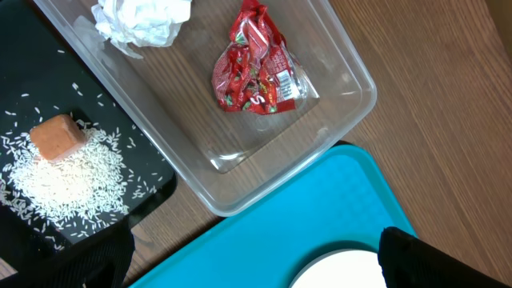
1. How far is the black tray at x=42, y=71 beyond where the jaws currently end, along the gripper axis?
I'd say 20.7 centimeters.
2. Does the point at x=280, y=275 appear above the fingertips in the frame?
No.
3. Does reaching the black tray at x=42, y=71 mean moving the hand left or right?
Hmm, left.
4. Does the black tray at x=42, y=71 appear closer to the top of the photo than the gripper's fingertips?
Yes.
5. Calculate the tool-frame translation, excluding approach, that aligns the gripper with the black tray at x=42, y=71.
The gripper should go 22.7 centimeters left and 2.2 centimeters up.
